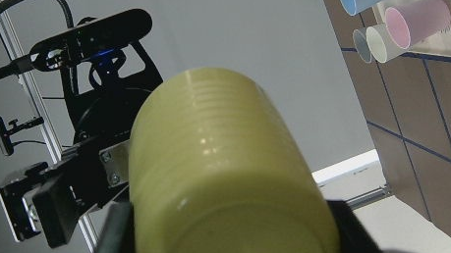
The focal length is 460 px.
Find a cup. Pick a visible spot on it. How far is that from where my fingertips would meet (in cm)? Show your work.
Where the fingertips would meet: pixel (228, 224), depth ≈ 16.0 cm
Cup: pixel (412, 23), depth ≈ 76.3 cm
Forward = object depth - fingertip depth = 76.3 - 16.0 = 60.3 cm
Right of the fingertips ≈ 35.1 cm
Down from the fingertips ≈ -11.9 cm
Total distance = √(forward² + right² + down²) = √(60.3² + 35.1² + (-11.9)²) = 70.8 cm
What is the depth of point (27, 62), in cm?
32.4
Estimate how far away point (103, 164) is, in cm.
24.7
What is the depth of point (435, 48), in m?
0.857
